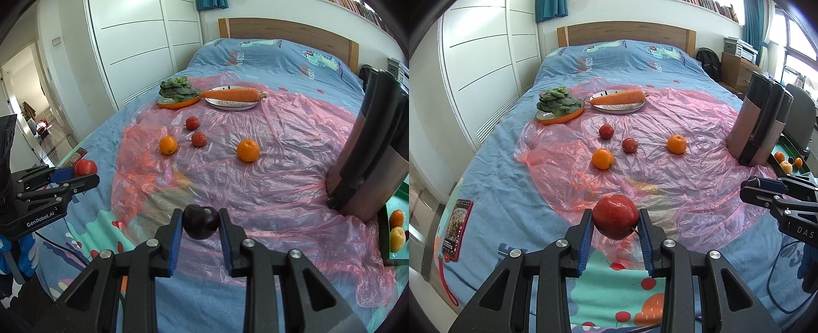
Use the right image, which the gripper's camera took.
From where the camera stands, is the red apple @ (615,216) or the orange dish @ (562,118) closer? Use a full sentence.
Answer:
Comparing the red apple @ (615,216) and the orange dish @ (562,118), the smaller distance from the camera belongs to the red apple.
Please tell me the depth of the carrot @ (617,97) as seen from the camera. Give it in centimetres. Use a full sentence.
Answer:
From the viewpoint of this photo, the carrot @ (617,97) is 46.7 centimetres away.
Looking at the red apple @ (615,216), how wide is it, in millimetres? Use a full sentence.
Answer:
For the red apple @ (615,216), the width is 32 millimetres.
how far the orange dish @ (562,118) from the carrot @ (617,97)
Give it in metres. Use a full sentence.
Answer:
Measured in 3D, the distance from the orange dish @ (562,118) to the carrot @ (617,97) is 0.187 metres.
